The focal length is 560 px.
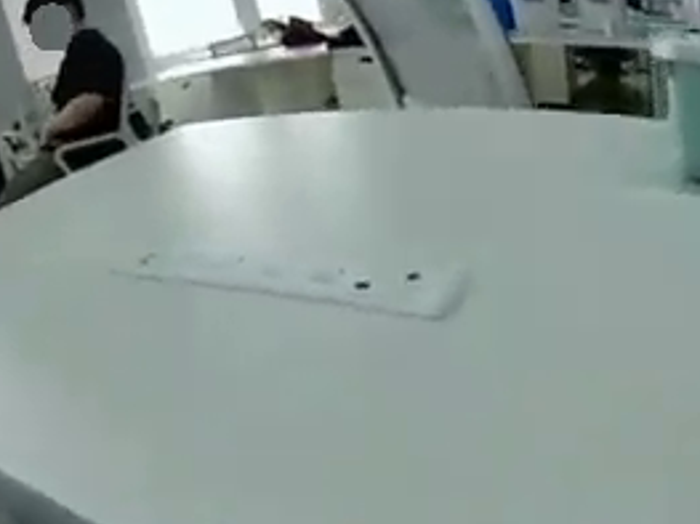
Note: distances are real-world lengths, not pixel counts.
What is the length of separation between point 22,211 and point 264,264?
20.87 inches

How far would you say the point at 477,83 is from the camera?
3.409ft

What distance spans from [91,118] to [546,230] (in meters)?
2.039

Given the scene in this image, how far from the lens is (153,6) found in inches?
192.47

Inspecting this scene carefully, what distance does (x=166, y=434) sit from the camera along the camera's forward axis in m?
0.244

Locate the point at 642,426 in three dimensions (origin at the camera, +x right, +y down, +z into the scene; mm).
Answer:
(134, 63, 218)

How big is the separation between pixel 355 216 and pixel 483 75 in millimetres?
665

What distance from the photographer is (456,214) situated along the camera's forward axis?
455 millimetres

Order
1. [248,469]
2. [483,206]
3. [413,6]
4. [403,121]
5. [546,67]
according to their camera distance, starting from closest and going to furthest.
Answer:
[248,469] < [483,206] < [403,121] < [413,6] < [546,67]

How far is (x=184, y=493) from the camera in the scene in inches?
8.23

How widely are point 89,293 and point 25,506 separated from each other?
0.248 m

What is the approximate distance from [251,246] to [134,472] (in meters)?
0.249

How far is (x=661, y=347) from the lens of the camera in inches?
10.52

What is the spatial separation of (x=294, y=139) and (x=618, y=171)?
44.7 centimetres

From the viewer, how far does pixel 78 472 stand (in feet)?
0.727

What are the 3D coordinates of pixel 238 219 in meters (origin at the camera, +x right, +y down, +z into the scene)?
(-0.101, -0.040, 0.508)

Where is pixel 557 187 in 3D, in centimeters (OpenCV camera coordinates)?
(19.5, -7.2, 49.6)

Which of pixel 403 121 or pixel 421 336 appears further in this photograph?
pixel 403 121

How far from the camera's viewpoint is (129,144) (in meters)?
2.117

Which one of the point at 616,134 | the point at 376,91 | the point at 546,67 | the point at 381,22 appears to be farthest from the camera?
the point at 546,67

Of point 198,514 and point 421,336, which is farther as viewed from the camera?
point 421,336

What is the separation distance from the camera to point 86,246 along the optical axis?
51.6 centimetres

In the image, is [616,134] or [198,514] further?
[616,134]
